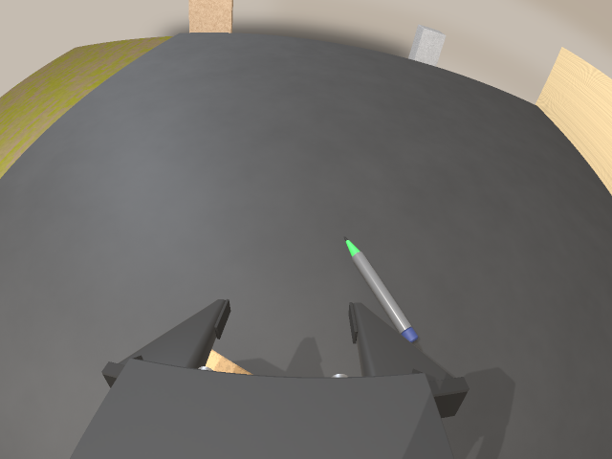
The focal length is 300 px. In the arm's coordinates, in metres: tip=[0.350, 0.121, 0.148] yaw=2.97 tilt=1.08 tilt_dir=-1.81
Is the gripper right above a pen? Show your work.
Pen: pixel (382, 294)
Spot straight below the gripper: (281, 354)
Offset right in the image: about 0.066 m
Offset up in the image: about 0.044 m
Image right, in the arm's axes = (cos(yaw), sin(yaw)) = (cos(2.97), sin(2.97)) = (-0.985, 0.171)
Image up, in the arm's axes = (-sin(yaw), cos(yaw)) = (-0.171, -0.985)
Move = offset right * image right + offset up * image up = 0.066 * (-0.985, 0.171) + 0.044 * (-0.171, -0.985) = (-0.073, -0.032) m
New position = tip + move = (0.350, 0.121) + (-0.073, -0.032) = (0.277, 0.089) m
Distance to move = sqrt((-0.073)^2 + (-0.032)^2) = 0.080 m
Lined up (within 0.02 m)? 0.080 >= 0.02, so no
